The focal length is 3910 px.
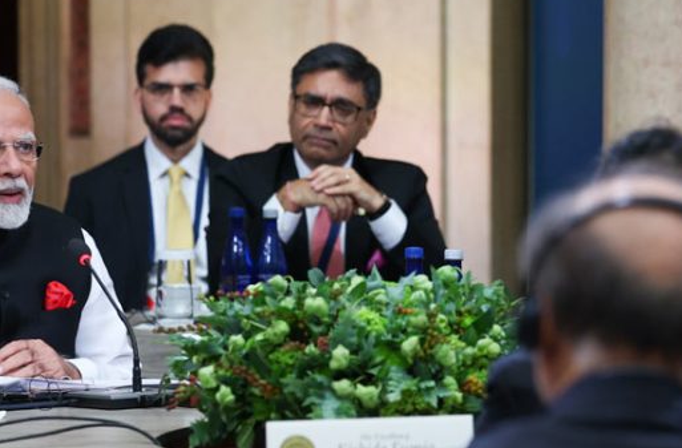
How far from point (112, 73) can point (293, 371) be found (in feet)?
34.0

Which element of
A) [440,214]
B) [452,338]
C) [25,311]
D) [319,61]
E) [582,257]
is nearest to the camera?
[582,257]

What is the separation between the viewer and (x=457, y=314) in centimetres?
660

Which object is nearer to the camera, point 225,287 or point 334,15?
point 225,287

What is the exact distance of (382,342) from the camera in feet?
20.9

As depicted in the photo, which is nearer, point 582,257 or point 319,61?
point 582,257

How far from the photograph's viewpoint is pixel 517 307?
24.1 ft

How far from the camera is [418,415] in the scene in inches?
249

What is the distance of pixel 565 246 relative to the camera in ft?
10.0

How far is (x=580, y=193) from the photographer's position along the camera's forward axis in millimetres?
3147

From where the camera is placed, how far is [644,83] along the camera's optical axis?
12.9 meters

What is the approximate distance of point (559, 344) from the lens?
3.17 metres

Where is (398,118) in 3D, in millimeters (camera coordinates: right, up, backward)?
(228, 419, -15591)

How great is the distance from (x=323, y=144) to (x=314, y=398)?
6.01 meters

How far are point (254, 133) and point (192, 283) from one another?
547 centimetres

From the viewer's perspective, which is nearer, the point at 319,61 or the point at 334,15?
the point at 319,61

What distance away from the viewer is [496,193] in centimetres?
1571

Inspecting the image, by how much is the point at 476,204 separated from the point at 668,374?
41.1ft

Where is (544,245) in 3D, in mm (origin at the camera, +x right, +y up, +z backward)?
(163, -17, -3128)

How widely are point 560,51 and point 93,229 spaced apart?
3587 mm

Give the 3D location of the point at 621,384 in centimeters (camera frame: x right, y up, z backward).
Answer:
(22, -12, -303)

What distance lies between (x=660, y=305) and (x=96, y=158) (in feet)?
45.8

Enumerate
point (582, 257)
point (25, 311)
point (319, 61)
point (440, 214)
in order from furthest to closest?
point (440, 214) → point (319, 61) → point (25, 311) → point (582, 257)
